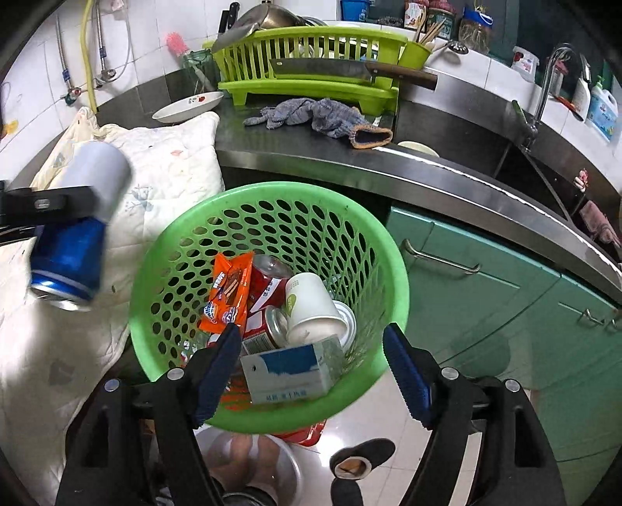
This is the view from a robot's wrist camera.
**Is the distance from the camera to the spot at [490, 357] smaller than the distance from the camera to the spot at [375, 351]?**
No

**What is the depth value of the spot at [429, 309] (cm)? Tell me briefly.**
Around 42.1 centimetres.

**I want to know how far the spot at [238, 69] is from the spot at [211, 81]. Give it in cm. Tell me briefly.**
Estimated: 28.7 centimetres.

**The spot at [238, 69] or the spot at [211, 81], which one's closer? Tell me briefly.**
Looks like the spot at [238, 69].

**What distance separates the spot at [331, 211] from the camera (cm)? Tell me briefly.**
Close to 28.0 centimetres.

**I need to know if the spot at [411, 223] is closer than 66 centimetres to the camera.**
Yes

